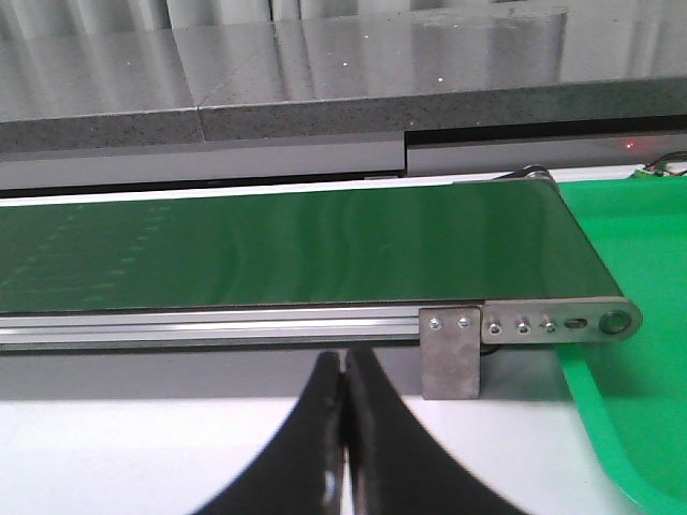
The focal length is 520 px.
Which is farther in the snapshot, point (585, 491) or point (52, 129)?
point (52, 129)

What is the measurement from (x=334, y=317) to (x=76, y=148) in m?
0.439

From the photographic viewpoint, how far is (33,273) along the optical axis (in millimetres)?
354

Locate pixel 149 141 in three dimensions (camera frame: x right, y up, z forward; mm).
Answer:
(-216, 115, 577)

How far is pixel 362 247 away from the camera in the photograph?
34.2cm

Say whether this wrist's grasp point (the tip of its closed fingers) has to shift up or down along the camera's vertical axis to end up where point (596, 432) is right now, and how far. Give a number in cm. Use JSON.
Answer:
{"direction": "down", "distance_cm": 5.4}

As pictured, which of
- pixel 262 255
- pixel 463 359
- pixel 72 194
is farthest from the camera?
pixel 72 194

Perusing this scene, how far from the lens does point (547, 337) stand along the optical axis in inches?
11.05

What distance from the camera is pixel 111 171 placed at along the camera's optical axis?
23.94 inches

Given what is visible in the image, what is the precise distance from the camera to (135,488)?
0.290m

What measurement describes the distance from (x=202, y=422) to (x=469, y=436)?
6.33 inches

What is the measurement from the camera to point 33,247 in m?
0.384

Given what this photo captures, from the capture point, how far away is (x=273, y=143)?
0.578 m

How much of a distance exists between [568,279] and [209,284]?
0.208 m

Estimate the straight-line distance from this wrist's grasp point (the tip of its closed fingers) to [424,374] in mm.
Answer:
202

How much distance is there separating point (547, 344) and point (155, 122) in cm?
45.1

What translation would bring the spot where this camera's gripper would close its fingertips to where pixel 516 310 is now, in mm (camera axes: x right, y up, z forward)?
(88, -2, 160)

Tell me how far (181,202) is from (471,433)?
0.917 feet

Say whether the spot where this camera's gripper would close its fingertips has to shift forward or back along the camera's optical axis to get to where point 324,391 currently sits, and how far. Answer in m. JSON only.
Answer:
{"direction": "back", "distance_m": 0.024}

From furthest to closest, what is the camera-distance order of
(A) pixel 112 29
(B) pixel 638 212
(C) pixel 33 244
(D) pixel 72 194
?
(A) pixel 112 29 → (D) pixel 72 194 → (B) pixel 638 212 → (C) pixel 33 244

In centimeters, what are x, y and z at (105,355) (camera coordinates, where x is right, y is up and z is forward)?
(-17.8, -8.0, 39.0)

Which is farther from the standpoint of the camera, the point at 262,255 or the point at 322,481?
the point at 262,255

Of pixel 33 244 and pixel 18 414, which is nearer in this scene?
pixel 18 414

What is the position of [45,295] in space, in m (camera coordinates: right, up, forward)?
(-0.188, -0.031, 0.330)

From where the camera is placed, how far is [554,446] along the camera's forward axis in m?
0.282

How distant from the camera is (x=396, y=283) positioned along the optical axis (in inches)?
11.93

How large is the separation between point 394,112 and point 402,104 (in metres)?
0.011
